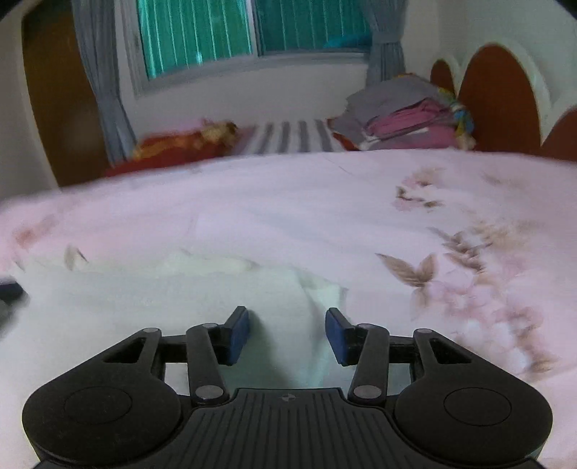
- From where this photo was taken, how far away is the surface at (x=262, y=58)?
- Maybe 51.8 inches.
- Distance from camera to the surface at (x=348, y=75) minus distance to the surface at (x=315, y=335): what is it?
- Around 48.2 inches, I think.
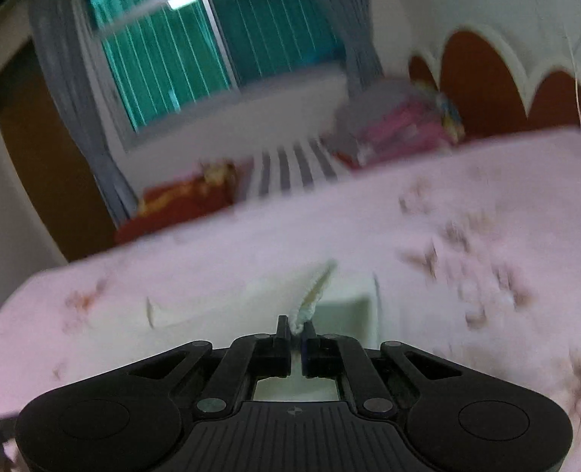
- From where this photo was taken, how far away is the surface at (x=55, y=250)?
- Maybe 72.5 inches.
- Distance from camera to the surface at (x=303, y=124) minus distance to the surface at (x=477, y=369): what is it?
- Around 59.7 inches, I think.
